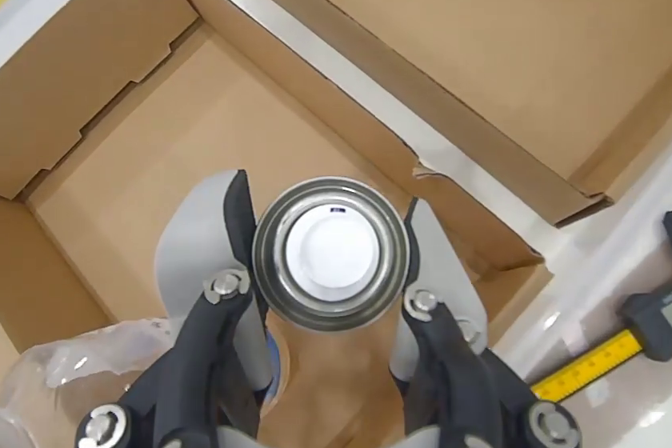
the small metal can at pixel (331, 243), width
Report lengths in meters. About 0.045 meters.
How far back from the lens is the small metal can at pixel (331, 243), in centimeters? That's 11.1 centimeters.
